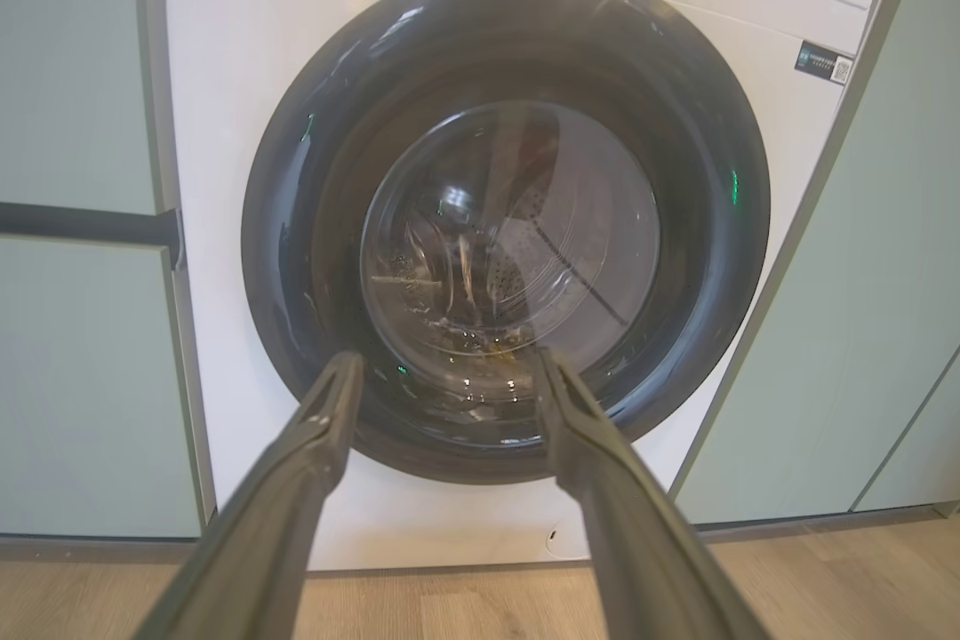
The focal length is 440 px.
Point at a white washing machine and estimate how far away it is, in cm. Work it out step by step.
Position in the image: (514, 185)
Edges: (190, 284), (760, 284)
Span in pixels = 760 - 190 = 570 px
Actual span ≈ 54.3 cm
Distance from the camera = focal length * actual span / span in pixels = 440 * 54.3 / 570 = 41.9 cm
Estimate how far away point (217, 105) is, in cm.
33.0
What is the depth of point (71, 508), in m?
0.485
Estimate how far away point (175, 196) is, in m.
0.358
